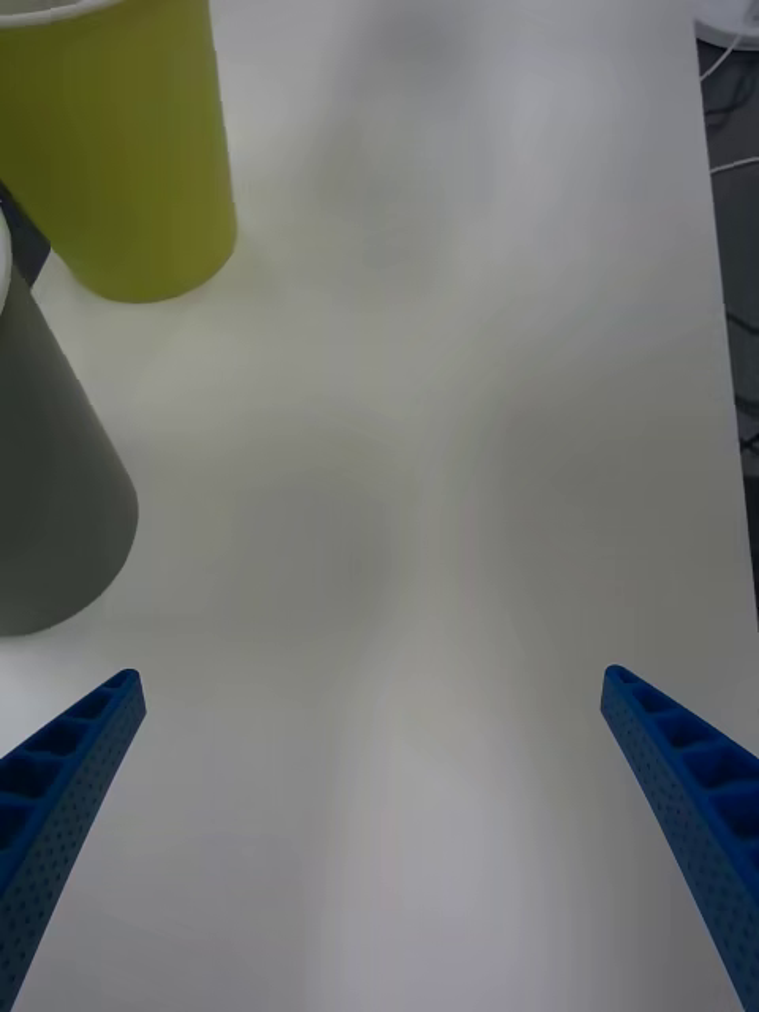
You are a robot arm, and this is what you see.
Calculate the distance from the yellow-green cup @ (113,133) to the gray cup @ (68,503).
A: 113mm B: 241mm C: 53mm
B: 241mm
